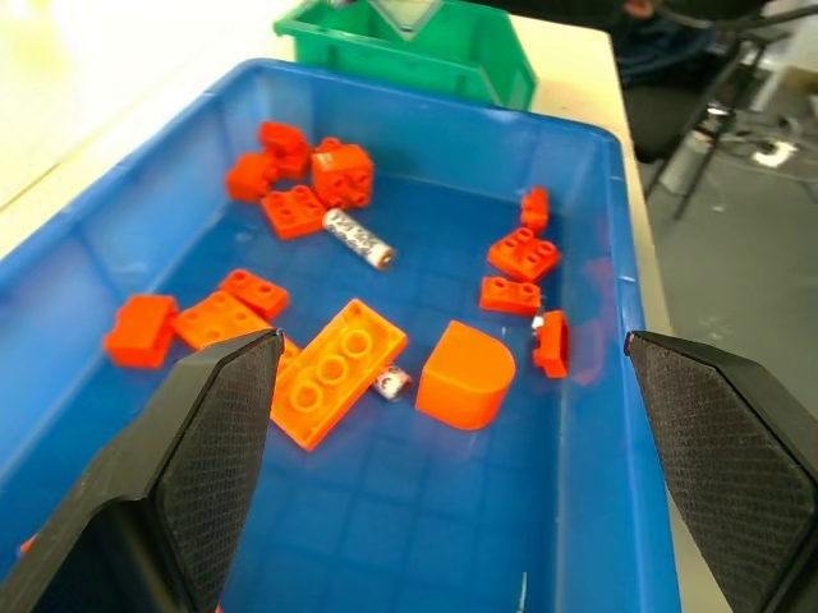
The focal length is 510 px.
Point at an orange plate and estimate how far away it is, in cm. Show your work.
Location: (339, 364)
Edge pixels: (281, 428), (380, 317)
Apparent span = sqrt((380 - 281)**2 + (428 - 317)**2) = 149 px
Physical span ~ 6.1 cm
Distance = focal length * physical span / apparent span = 510 * 6.1 / 149 = 20.9 cm
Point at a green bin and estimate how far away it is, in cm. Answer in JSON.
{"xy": [464, 69], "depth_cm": 30.4}
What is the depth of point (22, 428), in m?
0.19
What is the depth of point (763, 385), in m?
0.07
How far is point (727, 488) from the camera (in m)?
0.07
